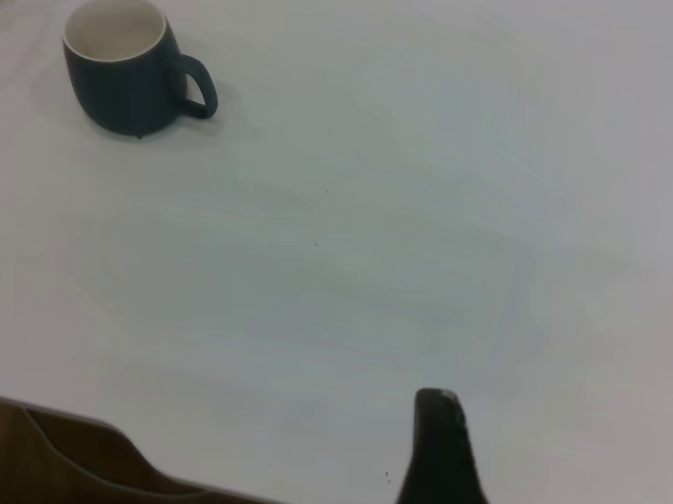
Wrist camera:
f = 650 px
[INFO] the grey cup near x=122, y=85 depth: 51.5 centimetres
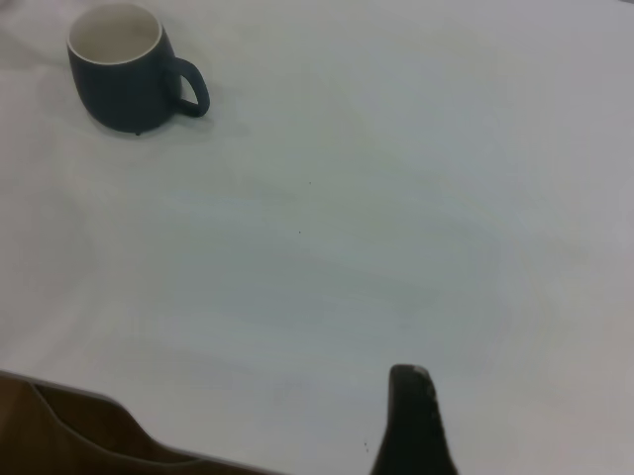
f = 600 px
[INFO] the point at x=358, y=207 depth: 54.6 centimetres
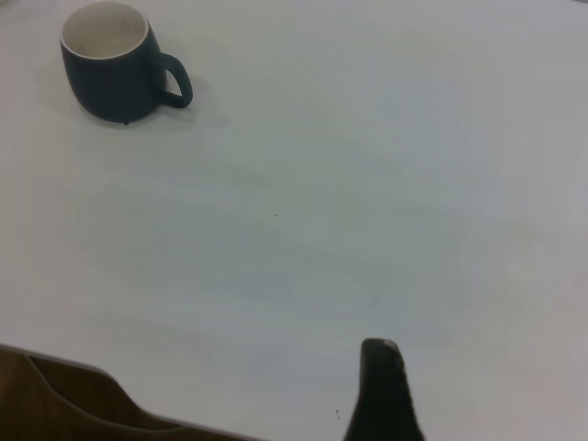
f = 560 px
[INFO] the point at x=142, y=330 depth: 47.4 centimetres
